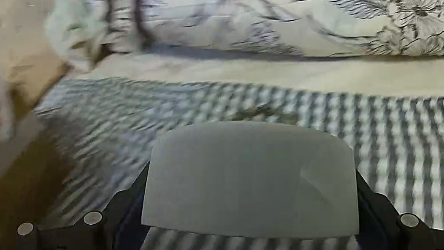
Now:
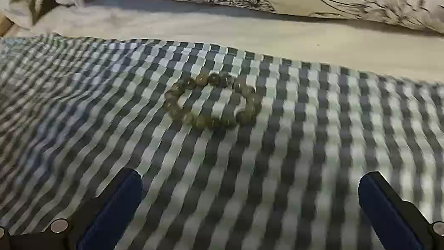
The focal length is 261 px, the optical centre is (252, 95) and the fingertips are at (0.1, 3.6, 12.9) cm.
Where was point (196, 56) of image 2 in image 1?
[246, 94]
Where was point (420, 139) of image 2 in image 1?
[413, 139]
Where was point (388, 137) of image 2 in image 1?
[389, 139]
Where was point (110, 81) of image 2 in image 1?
[181, 114]
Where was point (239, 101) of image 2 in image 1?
[280, 124]
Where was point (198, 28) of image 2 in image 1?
[244, 71]
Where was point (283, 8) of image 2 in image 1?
[310, 52]
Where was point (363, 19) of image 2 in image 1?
[372, 54]
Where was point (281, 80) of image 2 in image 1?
[311, 107]
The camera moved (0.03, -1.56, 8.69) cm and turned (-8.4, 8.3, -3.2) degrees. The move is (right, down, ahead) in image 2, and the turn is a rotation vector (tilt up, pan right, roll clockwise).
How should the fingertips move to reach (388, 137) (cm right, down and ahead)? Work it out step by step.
Match in image 1: (389, 139)
Lens distortion: too large to triangulate
Depth ≈ 17.9 cm
Right of the camera ≈ 10.4 cm
Down from the camera ≈ 3.2 cm
Offset = (right, down, depth) - fingertips = (10.4, 3.2, 17.9) - (0.1, 3.6, 12.9) = (10.3, -0.4, 5.0) cm
Between the fingers? no
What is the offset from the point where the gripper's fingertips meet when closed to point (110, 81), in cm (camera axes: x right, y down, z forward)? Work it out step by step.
Match in image 1: (181, 114)
Lens distortion: too large to triangulate
Depth ≈ 23.6 cm
Right of the camera ≈ -14.3 cm
Down from the camera ≈ -1.4 cm
Offset = (right, down, depth) - fingertips = (-14.3, -1.4, 23.6) - (0.1, 3.6, 12.9) = (-14.4, -5.0, 10.7) cm
Between the fingers? no
